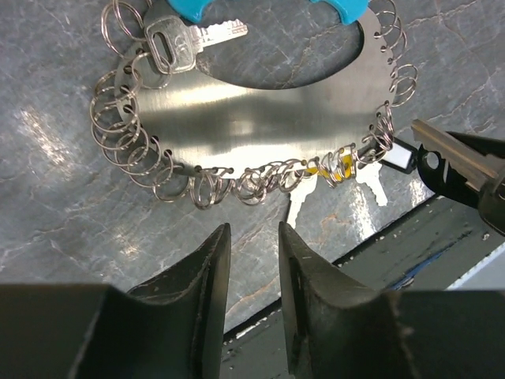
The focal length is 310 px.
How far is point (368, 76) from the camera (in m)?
0.201
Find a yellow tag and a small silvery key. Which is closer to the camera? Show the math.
Yellow tag: pixel (348, 159), depth: about 21.7 cm
Small silvery key: pixel (185, 41), depth: about 14.9 cm
Depths: 14.9 < 21.7
Closer to the camera: small silvery key
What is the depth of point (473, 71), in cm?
24.1
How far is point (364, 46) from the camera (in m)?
0.193
